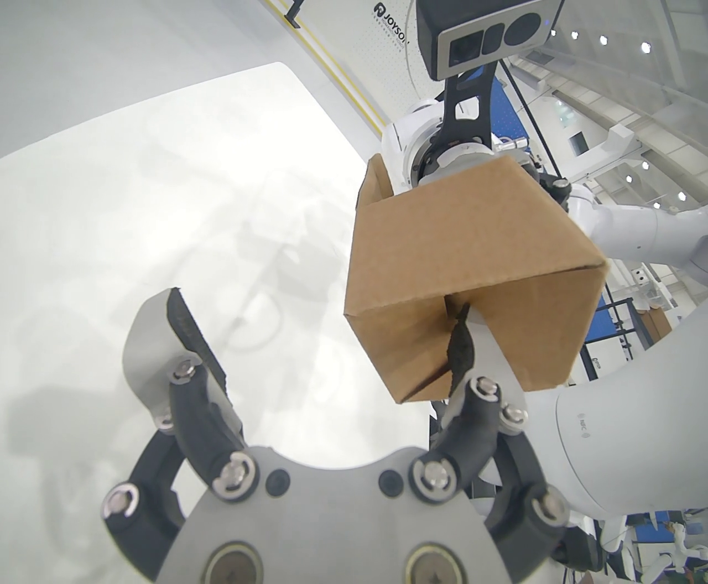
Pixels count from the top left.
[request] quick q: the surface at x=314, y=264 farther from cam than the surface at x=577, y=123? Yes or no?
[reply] no
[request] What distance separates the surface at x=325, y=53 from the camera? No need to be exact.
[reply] 2.39 meters
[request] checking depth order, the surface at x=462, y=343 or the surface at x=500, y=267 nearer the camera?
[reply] the surface at x=500, y=267
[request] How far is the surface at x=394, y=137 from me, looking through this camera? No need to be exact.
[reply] 0.28 meters
